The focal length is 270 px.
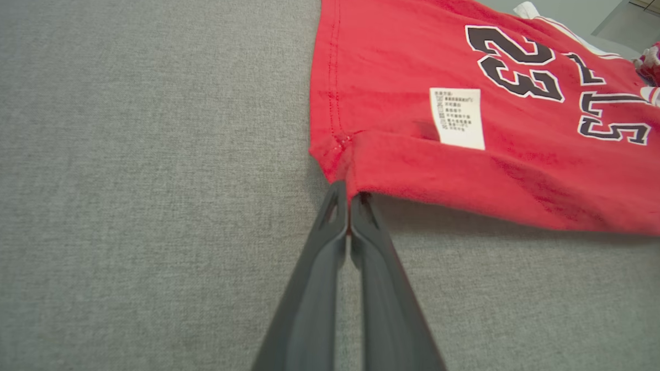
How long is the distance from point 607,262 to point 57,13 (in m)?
0.401

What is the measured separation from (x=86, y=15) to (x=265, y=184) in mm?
183

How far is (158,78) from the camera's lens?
0.509 ft

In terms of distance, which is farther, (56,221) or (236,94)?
(236,94)

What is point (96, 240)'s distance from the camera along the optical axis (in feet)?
0.372

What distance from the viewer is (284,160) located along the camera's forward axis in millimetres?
143

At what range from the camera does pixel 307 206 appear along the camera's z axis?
0.442 ft

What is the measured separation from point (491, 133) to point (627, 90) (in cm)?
21.5

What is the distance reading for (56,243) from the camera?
11.0cm

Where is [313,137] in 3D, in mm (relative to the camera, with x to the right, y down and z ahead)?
(-9, -27, 151)

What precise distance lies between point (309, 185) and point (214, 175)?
4.6 centimetres

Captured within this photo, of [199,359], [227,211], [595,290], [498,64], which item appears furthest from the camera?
[498,64]

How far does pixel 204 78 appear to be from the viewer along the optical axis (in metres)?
0.160

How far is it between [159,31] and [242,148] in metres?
0.114

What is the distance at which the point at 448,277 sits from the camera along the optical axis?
0.135m

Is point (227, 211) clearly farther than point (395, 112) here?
No

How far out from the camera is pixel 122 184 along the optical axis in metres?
0.124

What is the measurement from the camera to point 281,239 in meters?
0.126

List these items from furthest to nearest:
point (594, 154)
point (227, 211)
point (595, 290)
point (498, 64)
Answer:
point (498, 64) → point (594, 154) → point (595, 290) → point (227, 211)

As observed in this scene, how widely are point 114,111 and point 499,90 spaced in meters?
0.261

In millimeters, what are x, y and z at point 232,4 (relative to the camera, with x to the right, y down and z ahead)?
(-78, -146, 209)

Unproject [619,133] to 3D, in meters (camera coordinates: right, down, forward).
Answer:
(0.246, -0.044, 0.209)

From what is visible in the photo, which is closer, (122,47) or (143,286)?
(143,286)
